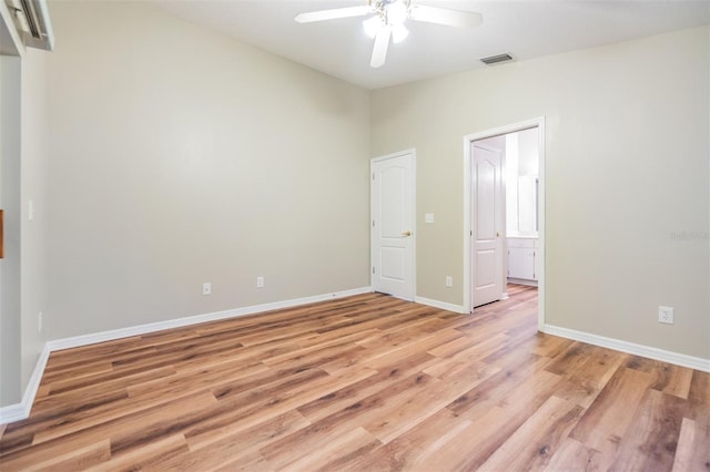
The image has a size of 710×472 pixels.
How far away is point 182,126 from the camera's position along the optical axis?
3.25 m

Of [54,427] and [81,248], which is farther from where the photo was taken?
[81,248]

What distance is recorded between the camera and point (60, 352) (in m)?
2.60

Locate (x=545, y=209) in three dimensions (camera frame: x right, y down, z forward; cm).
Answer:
(188, -26, 315)

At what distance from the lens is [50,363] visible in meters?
2.39

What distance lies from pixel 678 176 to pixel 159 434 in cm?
388

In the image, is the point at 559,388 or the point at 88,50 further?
the point at 88,50

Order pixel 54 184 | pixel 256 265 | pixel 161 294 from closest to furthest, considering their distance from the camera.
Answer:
pixel 54 184 < pixel 161 294 < pixel 256 265

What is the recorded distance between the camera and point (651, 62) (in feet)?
8.43

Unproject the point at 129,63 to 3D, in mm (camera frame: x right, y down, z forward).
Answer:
(-2088, -1595, 2945)

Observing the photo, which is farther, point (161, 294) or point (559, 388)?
point (161, 294)

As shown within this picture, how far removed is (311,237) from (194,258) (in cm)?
147

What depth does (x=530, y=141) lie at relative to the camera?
619 centimetres

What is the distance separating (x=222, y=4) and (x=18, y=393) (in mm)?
3230

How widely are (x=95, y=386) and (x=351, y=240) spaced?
325 centimetres

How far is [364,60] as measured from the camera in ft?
12.4

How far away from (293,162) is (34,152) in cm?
242

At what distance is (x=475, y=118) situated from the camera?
3666 mm

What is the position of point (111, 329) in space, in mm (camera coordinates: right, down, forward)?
(-2209, 850, 2889)

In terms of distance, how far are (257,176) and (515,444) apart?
11.3 feet

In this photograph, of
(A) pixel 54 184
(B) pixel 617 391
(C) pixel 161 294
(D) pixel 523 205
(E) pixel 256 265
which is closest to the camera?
(B) pixel 617 391

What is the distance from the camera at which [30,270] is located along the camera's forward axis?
6.48 ft

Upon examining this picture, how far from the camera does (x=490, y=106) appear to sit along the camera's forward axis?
353 cm
